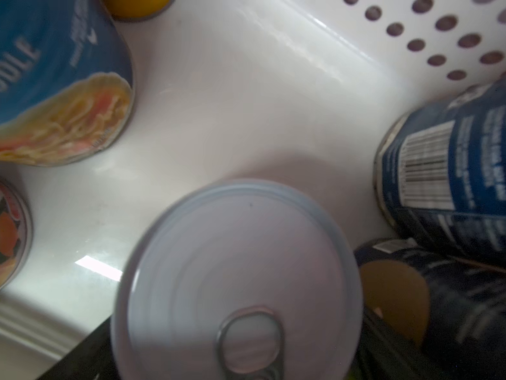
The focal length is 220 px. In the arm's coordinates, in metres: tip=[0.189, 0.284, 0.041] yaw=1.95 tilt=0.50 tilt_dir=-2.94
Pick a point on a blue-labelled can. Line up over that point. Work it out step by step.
Blue-labelled can: pixel (34, 74)
Spot straight below the gripper: (235, 283)
Offset right in the picture ≈ -0.060 m
Offset up in the picture ≈ 0.079 m
Picture right, in the arm's axes = (cos(yaw), sin(yaw)) = (cos(1.95), sin(1.95)) = (-0.370, 0.929)
Picture up, in the arm's axes = (-sin(yaw), cos(yaw)) = (-0.929, -0.370)
Move = offset right × picture right + offset up × picture up = -0.060 × (-0.370, 0.929) + 0.079 × (-0.929, -0.370) = (-0.051, -0.085) m
Target = tip + move = (0.189, 0.284) + (-0.051, -0.085) = (0.138, 0.199) m
Length of the move = √((-0.051)² + (-0.085)²) = 0.099 m
Lined up before the move (within 0.02 m)? 0.099 ≥ 0.02, so no
